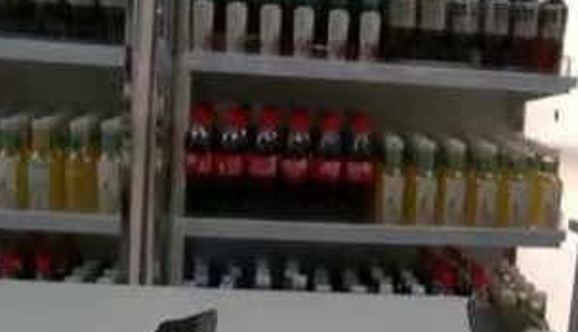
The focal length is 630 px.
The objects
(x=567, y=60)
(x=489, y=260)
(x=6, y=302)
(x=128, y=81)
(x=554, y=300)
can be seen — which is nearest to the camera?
(x=6, y=302)

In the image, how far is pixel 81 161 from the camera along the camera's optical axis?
1.377 m

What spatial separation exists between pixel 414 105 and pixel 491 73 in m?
0.363

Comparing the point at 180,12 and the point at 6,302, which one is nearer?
the point at 6,302

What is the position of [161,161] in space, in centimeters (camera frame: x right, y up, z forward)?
(-26.5, 0.9, 134.8)

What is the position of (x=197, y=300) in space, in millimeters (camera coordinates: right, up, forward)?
(-91, -135, 638)

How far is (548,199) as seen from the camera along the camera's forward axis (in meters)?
1.401

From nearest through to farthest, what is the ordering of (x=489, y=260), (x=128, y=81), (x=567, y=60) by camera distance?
(x=128, y=81)
(x=567, y=60)
(x=489, y=260)

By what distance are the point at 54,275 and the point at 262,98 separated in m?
0.666

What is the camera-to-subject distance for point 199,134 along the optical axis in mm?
1376

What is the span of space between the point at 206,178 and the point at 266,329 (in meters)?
0.832

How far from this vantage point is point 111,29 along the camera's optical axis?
4.568 feet

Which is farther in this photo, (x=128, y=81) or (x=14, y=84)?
(x=14, y=84)

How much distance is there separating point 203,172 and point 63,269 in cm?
38.8

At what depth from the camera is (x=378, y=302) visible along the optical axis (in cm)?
67.1

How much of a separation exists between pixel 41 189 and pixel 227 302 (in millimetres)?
869

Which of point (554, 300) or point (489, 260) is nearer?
point (489, 260)

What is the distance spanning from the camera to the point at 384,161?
1.403 metres

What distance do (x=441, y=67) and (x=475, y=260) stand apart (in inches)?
20.87

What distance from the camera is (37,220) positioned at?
1.354 m

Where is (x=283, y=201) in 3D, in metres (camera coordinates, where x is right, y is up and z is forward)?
(-0.010, -0.079, 1.410)

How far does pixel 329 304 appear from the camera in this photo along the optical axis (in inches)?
25.77

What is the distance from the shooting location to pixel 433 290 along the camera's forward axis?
1.418m
